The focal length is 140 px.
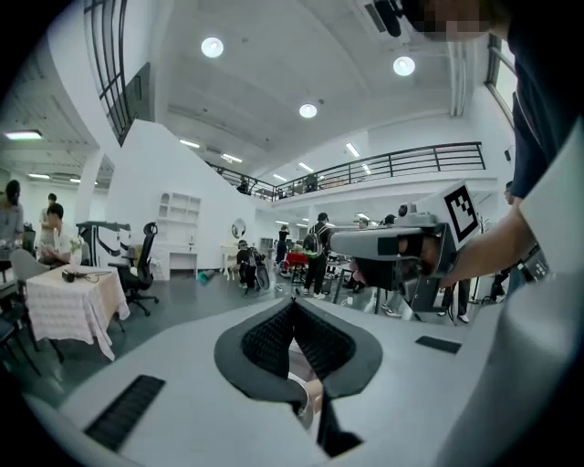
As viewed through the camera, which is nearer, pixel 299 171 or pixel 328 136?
pixel 328 136

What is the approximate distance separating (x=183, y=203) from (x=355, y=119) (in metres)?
7.170

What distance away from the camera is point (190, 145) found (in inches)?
271.64

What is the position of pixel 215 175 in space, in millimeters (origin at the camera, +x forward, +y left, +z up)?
(4028, 2487, 1833)

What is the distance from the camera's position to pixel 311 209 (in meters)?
5.845

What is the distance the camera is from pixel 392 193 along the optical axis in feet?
11.293

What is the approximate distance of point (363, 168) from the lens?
4.826m

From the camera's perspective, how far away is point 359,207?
5277 mm

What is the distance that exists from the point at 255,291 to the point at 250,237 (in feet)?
8.402

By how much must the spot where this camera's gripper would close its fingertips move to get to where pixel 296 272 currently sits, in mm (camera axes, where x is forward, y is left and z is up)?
(4115, -131, -1235)

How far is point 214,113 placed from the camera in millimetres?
4984

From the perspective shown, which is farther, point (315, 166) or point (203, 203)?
point (315, 166)

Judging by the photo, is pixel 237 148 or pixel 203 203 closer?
pixel 203 203

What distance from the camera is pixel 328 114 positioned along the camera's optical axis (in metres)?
5.142

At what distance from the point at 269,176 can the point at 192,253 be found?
30.363 ft

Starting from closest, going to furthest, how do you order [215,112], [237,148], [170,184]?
1. [170,184]
2. [215,112]
3. [237,148]

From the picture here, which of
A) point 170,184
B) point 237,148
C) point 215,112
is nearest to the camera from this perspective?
point 170,184

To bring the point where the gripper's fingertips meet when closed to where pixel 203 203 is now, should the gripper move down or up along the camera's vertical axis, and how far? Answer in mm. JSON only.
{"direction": "up", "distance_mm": 888}

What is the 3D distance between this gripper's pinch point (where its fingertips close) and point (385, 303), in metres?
3.107

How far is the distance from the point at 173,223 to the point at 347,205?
5.871 metres

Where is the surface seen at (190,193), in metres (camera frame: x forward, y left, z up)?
(3.402, 2.928, 1.085)

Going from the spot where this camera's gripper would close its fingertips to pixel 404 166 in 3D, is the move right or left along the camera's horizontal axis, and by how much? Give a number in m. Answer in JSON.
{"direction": "right", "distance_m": 3.803}

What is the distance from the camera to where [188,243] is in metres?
3.378

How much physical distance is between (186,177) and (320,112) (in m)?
6.135

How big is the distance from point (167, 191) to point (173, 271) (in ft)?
7.601

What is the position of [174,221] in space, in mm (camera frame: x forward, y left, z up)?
(3094, 3171, 275)

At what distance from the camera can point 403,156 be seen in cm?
358.3
